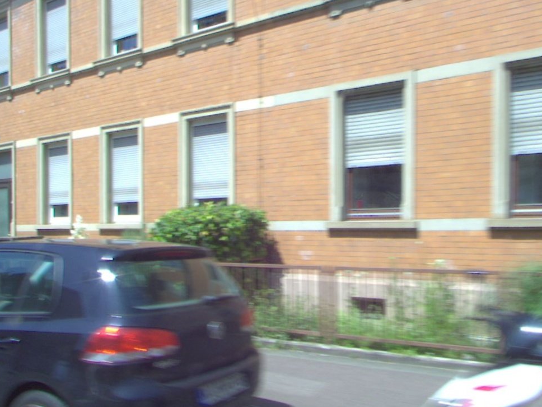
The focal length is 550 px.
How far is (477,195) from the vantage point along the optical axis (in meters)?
7.05

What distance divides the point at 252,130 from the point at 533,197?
450cm

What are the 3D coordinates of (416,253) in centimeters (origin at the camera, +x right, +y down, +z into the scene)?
(202, 67, 753)

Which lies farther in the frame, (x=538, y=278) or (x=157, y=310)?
(x=538, y=278)

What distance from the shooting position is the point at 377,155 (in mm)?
8113

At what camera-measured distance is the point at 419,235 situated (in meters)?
7.50

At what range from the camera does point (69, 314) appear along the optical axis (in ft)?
10.6

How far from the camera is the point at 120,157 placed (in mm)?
11696

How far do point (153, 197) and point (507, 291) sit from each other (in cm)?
715

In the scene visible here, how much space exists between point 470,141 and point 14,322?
5.80 metres

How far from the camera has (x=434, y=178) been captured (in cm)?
742

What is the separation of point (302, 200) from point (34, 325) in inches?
227

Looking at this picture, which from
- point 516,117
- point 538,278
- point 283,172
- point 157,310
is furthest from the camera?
point 283,172

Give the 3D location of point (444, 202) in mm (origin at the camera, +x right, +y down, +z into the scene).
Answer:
(2330, -17, 7309)

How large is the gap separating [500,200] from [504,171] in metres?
0.35

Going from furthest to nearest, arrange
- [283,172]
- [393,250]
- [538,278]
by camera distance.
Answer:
1. [283,172]
2. [393,250]
3. [538,278]

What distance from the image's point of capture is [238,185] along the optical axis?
9527 millimetres

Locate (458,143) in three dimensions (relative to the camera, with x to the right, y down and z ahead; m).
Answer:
(2.48, -0.75, 7.22)

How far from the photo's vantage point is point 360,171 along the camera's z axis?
8844 millimetres

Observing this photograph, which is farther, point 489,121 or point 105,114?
point 105,114

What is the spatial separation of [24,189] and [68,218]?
1621 mm

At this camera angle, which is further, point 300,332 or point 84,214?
point 84,214

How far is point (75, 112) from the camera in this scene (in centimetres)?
1238
